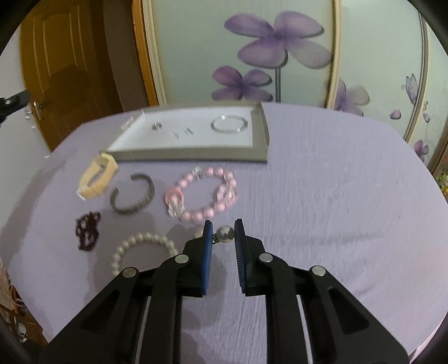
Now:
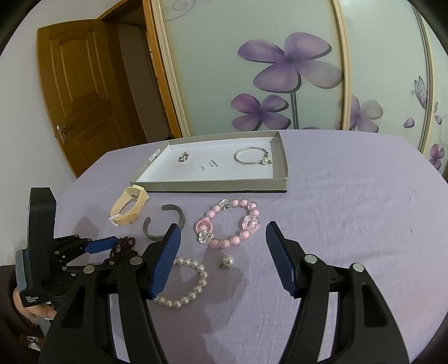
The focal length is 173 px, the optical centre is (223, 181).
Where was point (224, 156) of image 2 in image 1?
[201, 124]
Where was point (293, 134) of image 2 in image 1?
[275, 107]
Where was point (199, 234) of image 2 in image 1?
[169, 205]
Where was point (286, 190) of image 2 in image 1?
[267, 161]
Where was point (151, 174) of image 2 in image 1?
[122, 143]
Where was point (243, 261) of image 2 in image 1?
hidden
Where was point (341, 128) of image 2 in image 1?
[325, 108]
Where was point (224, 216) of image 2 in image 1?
[198, 186]
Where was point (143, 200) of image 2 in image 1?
[111, 170]
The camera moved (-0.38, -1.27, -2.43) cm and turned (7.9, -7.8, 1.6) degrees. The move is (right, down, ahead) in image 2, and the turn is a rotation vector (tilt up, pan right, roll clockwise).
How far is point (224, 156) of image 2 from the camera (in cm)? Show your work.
In image 1: (201, 124)
Lens distortion: small
Without the rotation = (201, 124) rotated by (-7.9, 7.8, -1.6) degrees = (224, 150)
Shift in y = 150 - 156 = -6 px, too small to triangulate
Depth ≈ 37.5 cm
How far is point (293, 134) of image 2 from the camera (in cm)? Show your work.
In image 1: (275, 107)
Lens distortion: too large to triangulate
Depth ≈ 42.0 cm
